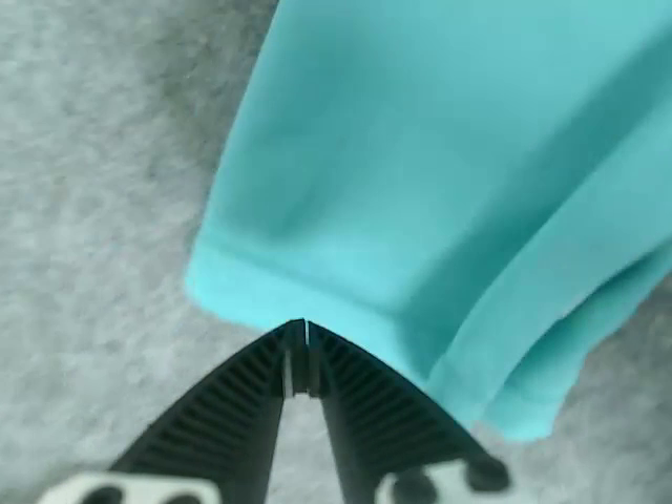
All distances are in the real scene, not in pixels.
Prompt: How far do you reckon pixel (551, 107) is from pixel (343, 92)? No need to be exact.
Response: 62 millimetres.

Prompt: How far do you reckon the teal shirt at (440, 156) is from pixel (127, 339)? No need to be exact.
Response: 134 millimetres.

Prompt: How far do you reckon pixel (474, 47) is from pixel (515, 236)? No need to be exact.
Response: 59 millimetres.

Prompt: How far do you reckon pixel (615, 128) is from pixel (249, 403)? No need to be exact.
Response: 128 millimetres.

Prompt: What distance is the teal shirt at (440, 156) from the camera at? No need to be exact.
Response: 147 millimetres.

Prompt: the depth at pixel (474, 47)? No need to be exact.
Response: 138 millimetres.

